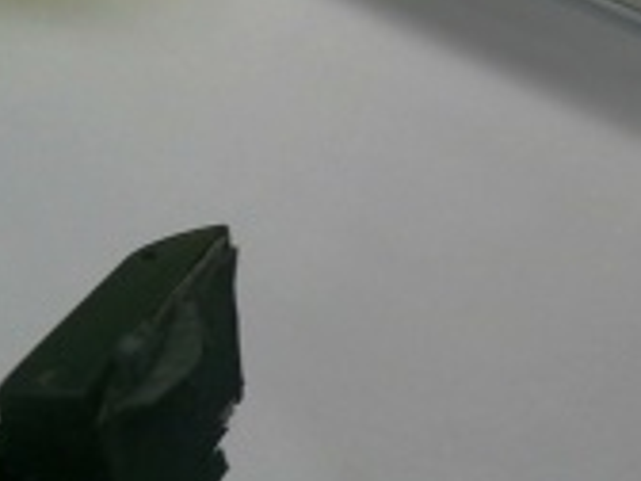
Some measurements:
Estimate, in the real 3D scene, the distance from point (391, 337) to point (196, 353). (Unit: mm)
134 millimeters
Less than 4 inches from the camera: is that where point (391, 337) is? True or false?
false
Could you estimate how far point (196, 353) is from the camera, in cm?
8.6 centimeters
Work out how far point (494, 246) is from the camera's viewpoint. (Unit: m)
0.226 meters
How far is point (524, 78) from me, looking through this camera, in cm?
25.9 centimeters
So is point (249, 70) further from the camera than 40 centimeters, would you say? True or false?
false
